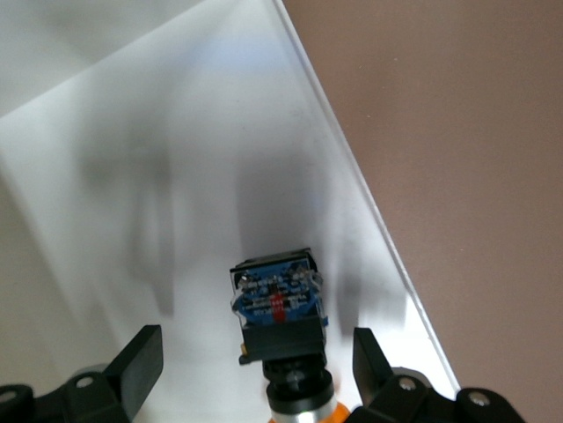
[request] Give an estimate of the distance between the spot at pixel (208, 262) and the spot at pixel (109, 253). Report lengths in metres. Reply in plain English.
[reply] The distance separating the spot at pixel (208, 262) and the spot at pixel (109, 253) is roughly 0.056 metres.
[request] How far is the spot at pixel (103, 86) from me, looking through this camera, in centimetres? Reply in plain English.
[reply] The spot at pixel (103, 86) lies at roughly 17.7 centimetres from the camera.
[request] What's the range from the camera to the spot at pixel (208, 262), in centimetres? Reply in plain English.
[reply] In this image, the depth of the spot at pixel (208, 262) is roughly 17.7 centimetres.
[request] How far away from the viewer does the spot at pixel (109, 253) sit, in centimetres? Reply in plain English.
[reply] The z-distance from the camera to the spot at pixel (109, 253) is 18.4 centimetres.
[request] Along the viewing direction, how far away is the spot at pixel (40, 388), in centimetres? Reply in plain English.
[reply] The spot at pixel (40, 388) is at a depth of 20.1 centimetres.
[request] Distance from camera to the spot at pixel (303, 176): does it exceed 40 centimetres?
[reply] no
